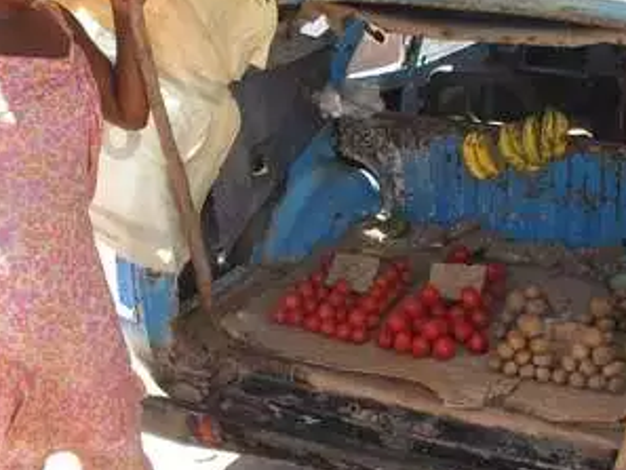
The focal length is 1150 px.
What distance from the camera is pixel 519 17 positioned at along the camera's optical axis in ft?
11.3

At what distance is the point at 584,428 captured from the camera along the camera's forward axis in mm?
3176

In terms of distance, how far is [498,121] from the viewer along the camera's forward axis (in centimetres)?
510

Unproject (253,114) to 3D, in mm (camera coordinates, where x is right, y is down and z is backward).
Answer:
(-211, -430, -4137)

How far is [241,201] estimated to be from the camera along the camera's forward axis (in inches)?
163

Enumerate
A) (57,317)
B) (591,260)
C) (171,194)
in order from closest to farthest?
(57,317)
(171,194)
(591,260)

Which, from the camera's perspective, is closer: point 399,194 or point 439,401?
point 439,401

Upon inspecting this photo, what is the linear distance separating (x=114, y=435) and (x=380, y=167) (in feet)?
6.69

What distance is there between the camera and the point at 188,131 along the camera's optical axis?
3.55 m

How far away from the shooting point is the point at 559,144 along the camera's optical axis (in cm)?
435

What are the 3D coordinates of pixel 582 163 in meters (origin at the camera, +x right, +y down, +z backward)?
(1.06, -0.28, -4.50)

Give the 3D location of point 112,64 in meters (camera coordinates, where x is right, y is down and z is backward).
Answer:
(-0.55, -0.47, -3.19)

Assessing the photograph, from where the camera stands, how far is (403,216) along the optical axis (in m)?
4.87

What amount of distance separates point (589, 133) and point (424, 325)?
153cm

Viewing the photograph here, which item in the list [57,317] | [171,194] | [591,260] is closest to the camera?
[57,317]

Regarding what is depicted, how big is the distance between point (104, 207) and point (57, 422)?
0.75 metres

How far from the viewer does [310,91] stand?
455cm

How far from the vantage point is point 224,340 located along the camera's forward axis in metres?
3.79

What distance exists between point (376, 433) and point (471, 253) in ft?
4.23

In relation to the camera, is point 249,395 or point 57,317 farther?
point 249,395

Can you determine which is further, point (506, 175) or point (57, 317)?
point (506, 175)

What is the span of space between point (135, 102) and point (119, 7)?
0.27m

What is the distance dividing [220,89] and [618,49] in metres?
2.11
